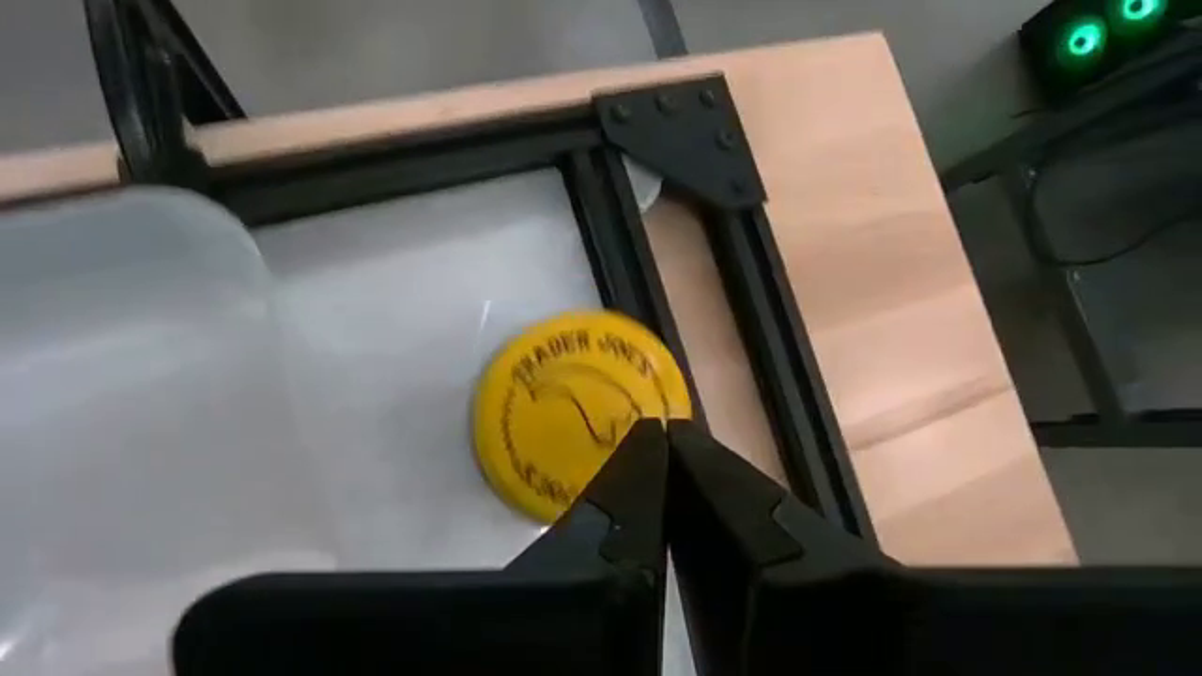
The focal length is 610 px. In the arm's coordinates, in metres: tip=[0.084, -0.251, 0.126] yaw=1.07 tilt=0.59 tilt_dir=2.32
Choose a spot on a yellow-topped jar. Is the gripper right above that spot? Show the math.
Yellow-topped jar: pixel (575, 414)
Going straight down, the gripper lands at: (577, 454)
Offset right in the image ≈ -0.001 m
Offset up in the image ≈ 0.014 m
Image right, in the arm's axes = (cos(yaw), sin(yaw)) = (cos(1.07), sin(1.07)) = (0.480, 0.877)
Image up, in the arm's axes = (-sin(yaw), cos(yaw)) = (-0.877, 0.480)
Move = offset right × image right + offset up × image up = -0.001 × (0.480, 0.877) + 0.014 × (-0.877, 0.480) = (-0.013, 0.006) m
New position = tip + move = (0.084, -0.251) + (-0.013, 0.006) = (0.071, -0.245) m
Length of the move = √((-0.013)² + 0.006²) = 0.014 m
Lined up (within 0.02 m)? 0.014 < 0.02, so yes
